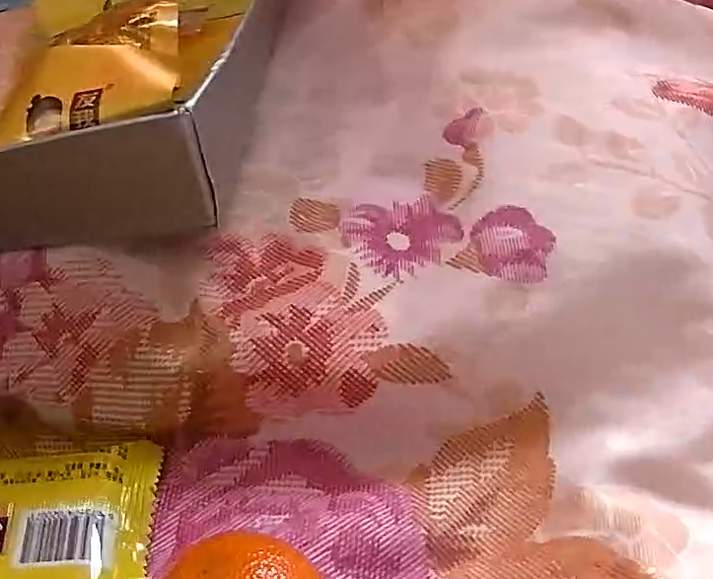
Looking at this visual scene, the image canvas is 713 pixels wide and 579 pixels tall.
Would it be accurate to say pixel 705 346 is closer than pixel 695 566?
No

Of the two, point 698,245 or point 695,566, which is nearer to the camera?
point 695,566

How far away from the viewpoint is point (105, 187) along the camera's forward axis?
183 mm

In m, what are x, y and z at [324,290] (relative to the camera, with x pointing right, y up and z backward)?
(-0.008, 0.000, -0.195)

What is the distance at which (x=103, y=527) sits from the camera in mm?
165

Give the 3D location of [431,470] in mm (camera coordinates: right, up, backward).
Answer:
(20, -45, -183)

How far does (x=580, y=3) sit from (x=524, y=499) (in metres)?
0.192

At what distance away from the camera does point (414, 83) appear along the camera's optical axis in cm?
23.9

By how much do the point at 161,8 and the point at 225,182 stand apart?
7.7 cm

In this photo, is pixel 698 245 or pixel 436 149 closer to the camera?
pixel 698 245

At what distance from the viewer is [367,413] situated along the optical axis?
0.184m

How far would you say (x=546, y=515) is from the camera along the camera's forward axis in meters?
0.167

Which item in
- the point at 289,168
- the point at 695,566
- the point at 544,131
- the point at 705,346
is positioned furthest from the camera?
the point at 289,168

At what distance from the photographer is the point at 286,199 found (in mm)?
221

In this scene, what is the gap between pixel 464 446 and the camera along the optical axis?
18.4 centimetres

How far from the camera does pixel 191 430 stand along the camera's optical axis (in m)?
0.190

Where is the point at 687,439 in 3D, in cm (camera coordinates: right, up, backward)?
(8.5, -3.4, -17.0)

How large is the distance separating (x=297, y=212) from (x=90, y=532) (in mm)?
108

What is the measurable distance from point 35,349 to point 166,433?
0.046 meters

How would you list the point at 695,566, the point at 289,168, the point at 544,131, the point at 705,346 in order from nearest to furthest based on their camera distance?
the point at 695,566 → the point at 705,346 → the point at 544,131 → the point at 289,168

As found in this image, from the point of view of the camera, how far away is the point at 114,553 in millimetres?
161

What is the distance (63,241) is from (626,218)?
0.504 ft
